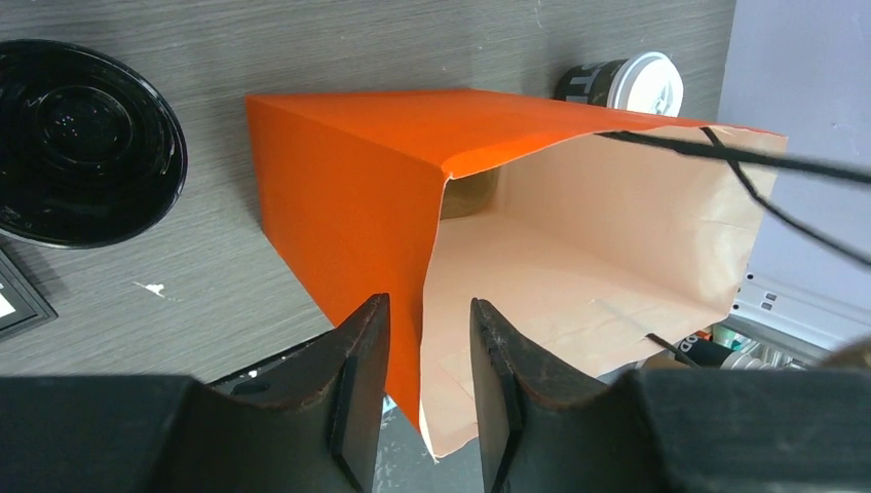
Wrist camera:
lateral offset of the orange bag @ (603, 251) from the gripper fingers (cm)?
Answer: right 13.5
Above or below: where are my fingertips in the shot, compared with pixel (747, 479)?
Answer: above
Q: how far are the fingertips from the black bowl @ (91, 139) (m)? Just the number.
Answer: 0.248
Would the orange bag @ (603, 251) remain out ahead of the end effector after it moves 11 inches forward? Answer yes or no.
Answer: no
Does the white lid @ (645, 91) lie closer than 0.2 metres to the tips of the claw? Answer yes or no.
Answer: no
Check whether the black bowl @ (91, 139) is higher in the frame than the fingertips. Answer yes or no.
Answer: yes
